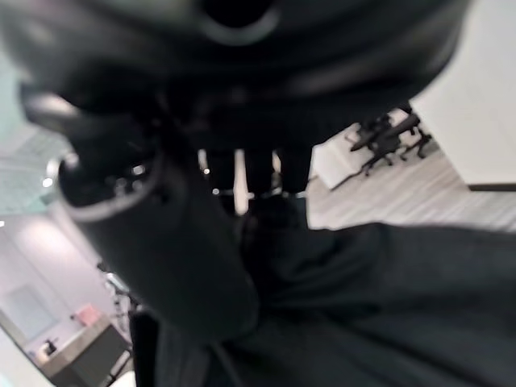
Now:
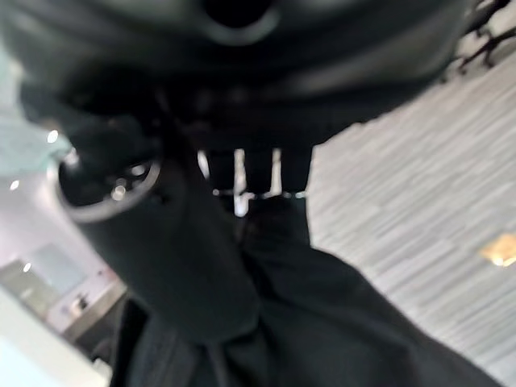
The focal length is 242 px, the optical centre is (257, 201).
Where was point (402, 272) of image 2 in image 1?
hidden
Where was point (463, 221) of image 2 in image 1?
hidden
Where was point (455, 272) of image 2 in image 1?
hidden
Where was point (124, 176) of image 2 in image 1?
on the gripper
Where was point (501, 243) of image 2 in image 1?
hidden
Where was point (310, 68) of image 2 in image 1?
on the gripper
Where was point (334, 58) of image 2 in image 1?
on the gripper
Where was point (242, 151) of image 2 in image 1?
on the gripper
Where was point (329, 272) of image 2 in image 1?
on the gripper
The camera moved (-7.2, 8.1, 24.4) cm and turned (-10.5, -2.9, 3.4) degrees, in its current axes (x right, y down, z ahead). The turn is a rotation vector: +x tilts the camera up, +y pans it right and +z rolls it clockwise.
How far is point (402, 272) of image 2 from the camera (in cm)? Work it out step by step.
Same point in image 1: hidden, so can't triangulate
Estimated depth ≈ 105.0 cm
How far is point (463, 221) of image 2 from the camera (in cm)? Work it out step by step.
Same point in image 1: hidden, so can't triangulate
Estimated depth ≈ 101.8 cm
